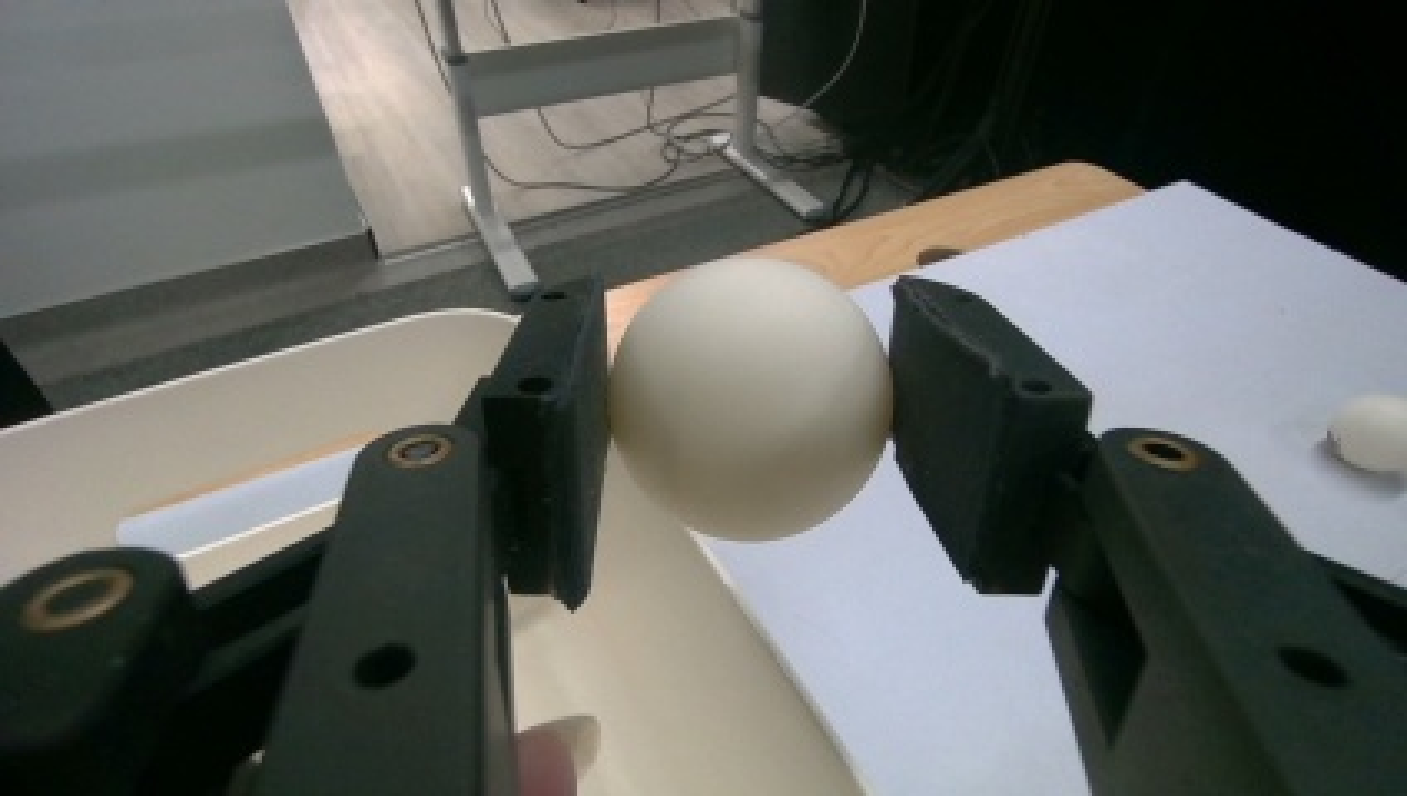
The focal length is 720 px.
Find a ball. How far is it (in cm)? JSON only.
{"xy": [751, 396], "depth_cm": 10.5}
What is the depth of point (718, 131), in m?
2.413
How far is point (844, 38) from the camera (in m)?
1.927
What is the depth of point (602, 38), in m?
1.774
